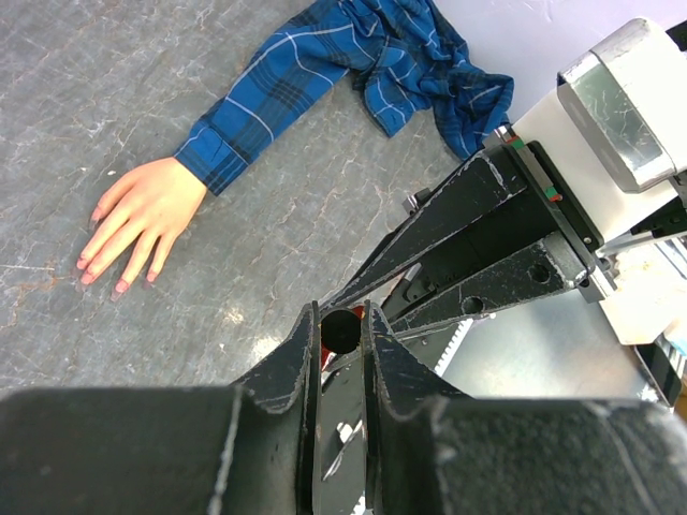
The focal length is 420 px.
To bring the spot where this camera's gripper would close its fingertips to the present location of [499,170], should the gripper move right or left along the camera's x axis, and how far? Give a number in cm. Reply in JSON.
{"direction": "right", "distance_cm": 5.8}

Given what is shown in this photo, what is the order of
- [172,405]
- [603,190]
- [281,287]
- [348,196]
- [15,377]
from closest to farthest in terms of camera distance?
[172,405]
[603,190]
[15,377]
[281,287]
[348,196]

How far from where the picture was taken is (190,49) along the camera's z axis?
557 mm

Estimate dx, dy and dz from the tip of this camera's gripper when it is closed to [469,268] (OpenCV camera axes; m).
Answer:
(0.061, -0.014, 0.058)

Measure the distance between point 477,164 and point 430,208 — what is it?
1.11 inches

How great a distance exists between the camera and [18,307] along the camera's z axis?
0.41 meters

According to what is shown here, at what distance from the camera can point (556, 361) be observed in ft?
2.29

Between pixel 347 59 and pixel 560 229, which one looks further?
pixel 347 59

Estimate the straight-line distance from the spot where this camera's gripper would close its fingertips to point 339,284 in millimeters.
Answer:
417

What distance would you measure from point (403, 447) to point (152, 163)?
496 mm

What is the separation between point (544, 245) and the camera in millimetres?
153

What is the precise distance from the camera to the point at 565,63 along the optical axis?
0.65 meters

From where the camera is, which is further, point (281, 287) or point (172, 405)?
point (281, 287)

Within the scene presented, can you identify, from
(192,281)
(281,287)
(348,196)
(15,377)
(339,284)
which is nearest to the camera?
(15,377)

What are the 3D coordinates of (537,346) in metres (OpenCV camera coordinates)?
(0.308, 0.143, 0.689)

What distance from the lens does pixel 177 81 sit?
53.8 centimetres

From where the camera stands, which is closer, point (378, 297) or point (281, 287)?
point (281, 287)

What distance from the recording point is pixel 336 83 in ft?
2.12

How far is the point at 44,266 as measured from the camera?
42.6 centimetres

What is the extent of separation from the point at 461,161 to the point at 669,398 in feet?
1.97

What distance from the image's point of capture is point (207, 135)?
1.565ft

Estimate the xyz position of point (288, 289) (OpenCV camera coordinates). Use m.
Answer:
(-0.078, 0.038, 0.533)

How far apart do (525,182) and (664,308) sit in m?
0.80

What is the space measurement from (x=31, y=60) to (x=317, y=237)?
0.38m

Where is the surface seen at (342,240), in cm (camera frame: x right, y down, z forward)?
(-1.0, -2.5, 58.5)

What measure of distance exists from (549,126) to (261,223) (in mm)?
425

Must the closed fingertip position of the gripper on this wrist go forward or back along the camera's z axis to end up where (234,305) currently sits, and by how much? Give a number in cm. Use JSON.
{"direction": "forward", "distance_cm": 35.0}
